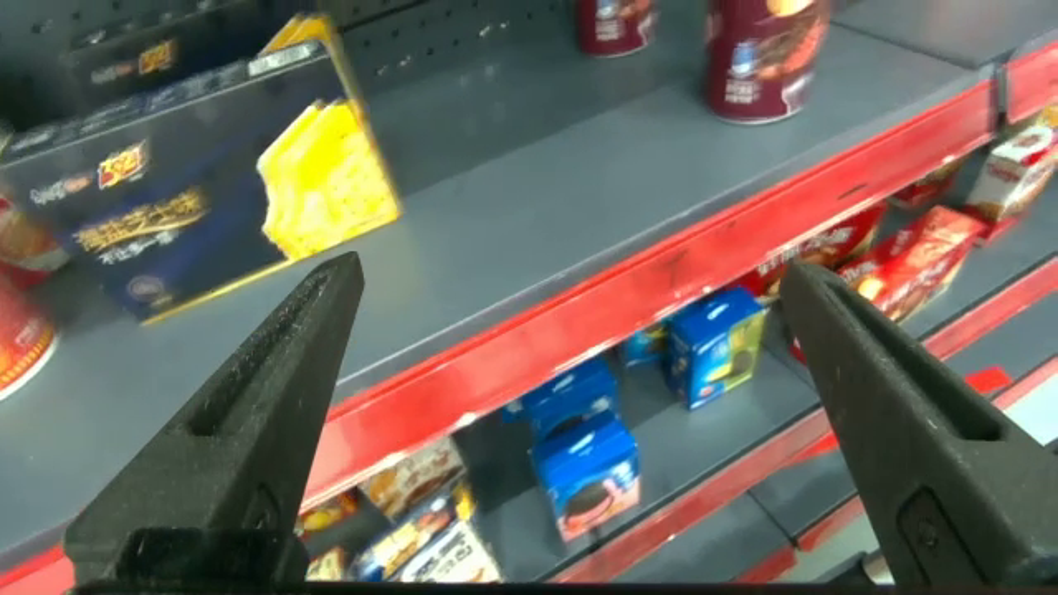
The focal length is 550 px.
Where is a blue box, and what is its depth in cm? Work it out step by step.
Location: (718, 329)
Opposite edges: (664, 374), (762, 319)
Apparent size = √((762 − 664)² + (374 − 319)²) = 112 px
Physical size ≈ 13.3 cm
Distance = focal length × physical size ÷ apparent size = 550 × 13.3 ÷ 112 = 65.3 cm
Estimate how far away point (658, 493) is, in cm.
61.5
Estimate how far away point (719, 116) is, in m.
0.365
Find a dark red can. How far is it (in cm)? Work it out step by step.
Location: (766, 33)
Opposite edges: (708, 61), (812, 61)
Apparent size = 812 − 708 = 104 px
Physical size ≈ 6.1 cm
Distance = focal length × physical size ÷ apparent size = 550 × 6.1 ÷ 104 = 32.3 cm
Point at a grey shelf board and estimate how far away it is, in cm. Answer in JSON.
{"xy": [538, 139], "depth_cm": 37.9}
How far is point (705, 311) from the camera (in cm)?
60.7
